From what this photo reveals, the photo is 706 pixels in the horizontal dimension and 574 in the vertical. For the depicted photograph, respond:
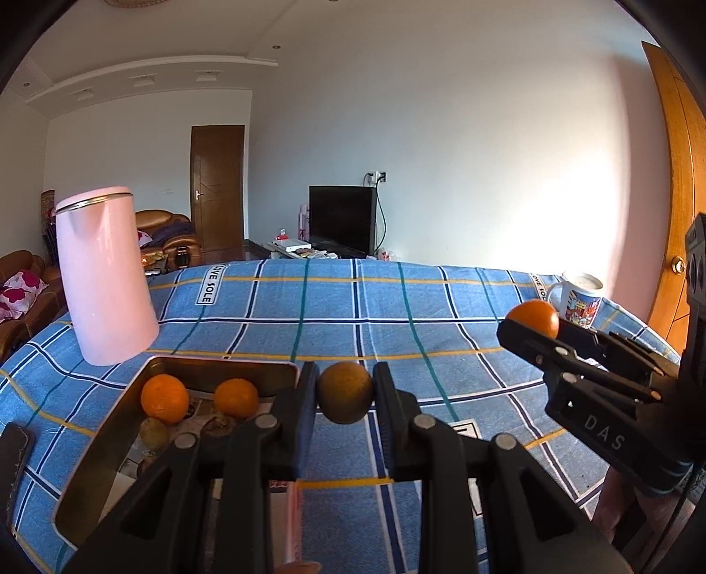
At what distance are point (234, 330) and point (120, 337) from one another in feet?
0.534

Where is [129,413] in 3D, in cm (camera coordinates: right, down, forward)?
(-18.0, 9.3, 15.6)

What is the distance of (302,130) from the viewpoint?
2.306 meters

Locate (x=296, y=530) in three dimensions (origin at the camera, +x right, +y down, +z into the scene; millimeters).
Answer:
(-27, 125, 107)

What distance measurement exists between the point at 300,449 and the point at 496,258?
4.514 ft

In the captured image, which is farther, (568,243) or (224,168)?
(224,168)

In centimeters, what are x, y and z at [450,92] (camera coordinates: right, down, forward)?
(57.8, -114.7, 106.5)

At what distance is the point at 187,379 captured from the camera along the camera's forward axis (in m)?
0.220

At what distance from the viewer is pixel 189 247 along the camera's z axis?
277.8cm

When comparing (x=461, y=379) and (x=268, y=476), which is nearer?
(x=268, y=476)

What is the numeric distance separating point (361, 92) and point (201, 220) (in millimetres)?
3214

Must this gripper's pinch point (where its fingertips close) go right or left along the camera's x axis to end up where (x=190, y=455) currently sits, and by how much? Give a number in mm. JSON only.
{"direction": "left", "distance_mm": 42}

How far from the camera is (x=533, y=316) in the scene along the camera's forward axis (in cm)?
13.5

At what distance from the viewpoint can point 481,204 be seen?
3.843 feet

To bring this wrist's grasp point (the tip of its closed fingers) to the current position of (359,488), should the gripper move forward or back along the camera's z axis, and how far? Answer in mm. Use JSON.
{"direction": "forward", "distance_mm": 25}

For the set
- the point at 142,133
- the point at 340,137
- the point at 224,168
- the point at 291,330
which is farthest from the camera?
the point at 224,168

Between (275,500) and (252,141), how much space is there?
448.5 cm

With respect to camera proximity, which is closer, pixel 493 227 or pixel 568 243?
pixel 568 243

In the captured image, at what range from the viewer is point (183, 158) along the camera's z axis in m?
3.104

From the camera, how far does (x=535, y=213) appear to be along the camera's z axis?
959 millimetres

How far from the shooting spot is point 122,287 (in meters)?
0.246

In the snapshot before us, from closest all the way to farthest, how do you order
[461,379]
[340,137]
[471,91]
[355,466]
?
[355,466], [461,379], [471,91], [340,137]

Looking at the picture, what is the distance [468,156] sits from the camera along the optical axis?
113.8 cm

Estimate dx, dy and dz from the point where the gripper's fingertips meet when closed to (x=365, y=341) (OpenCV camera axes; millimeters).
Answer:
(25, 15, 209)

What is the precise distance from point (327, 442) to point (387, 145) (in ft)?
5.900

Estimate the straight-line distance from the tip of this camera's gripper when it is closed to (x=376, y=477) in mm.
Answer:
100

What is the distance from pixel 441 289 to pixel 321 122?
2302 mm
